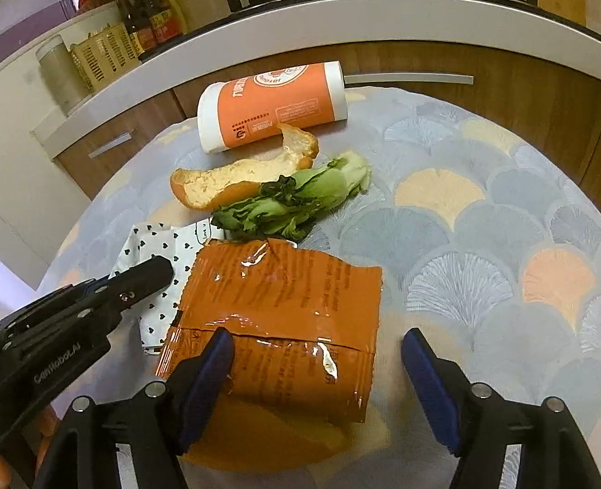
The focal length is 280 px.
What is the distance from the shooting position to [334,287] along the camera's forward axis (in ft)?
0.41

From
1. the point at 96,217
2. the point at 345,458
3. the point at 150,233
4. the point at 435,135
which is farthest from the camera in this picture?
the point at 96,217

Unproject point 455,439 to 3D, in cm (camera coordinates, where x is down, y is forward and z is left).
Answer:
(5.1, 5.2, -4.0)

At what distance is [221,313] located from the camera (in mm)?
120

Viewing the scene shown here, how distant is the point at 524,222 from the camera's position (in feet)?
0.43

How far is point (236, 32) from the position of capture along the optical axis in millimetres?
231

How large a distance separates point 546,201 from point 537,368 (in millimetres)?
112

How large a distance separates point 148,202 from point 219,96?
0.375 ft

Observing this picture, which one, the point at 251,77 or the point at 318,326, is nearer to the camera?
the point at 318,326

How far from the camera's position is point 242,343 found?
0.356ft

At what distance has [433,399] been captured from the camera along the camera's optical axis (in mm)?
73

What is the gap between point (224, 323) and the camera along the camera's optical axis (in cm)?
11.6

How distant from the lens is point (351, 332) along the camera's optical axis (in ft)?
0.36

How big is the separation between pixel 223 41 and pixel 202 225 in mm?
222

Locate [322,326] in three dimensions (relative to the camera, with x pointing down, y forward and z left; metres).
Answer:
(0.033, 0.109, -0.009)

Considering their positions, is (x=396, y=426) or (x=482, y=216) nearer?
(x=396, y=426)

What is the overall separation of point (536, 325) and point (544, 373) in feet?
0.08
